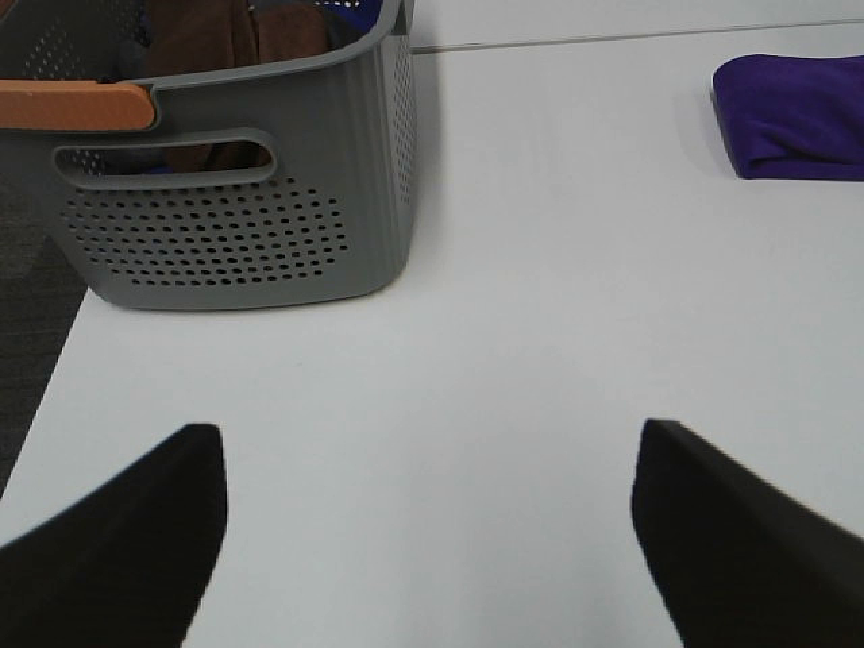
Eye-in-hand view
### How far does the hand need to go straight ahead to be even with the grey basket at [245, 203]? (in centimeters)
28.5

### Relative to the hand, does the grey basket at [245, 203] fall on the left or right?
left

